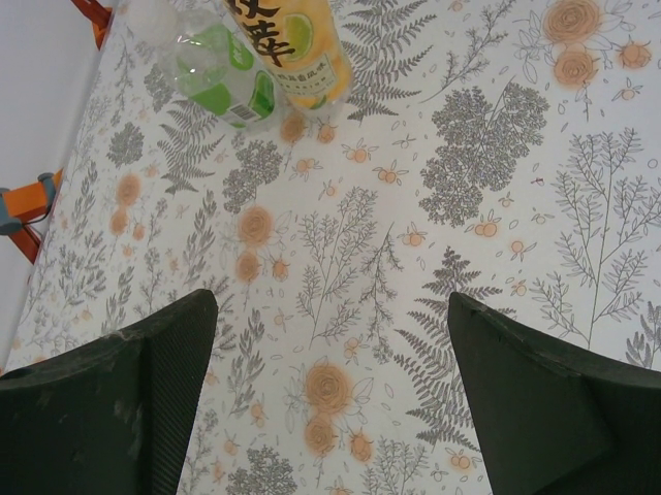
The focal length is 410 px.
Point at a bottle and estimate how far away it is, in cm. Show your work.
Position in the image: (205, 62)
Edges: (174, 88), (231, 34)
Size in pixels = √((231 − 174)² + (88 − 34)²) = 79 px
True size ≈ 6.5 cm
Depth = focal length × true size / size in pixels = 410 × 6.5 / 79 = 33.7 cm
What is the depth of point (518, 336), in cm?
10.5
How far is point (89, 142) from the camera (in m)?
0.536
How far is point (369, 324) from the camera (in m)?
0.354
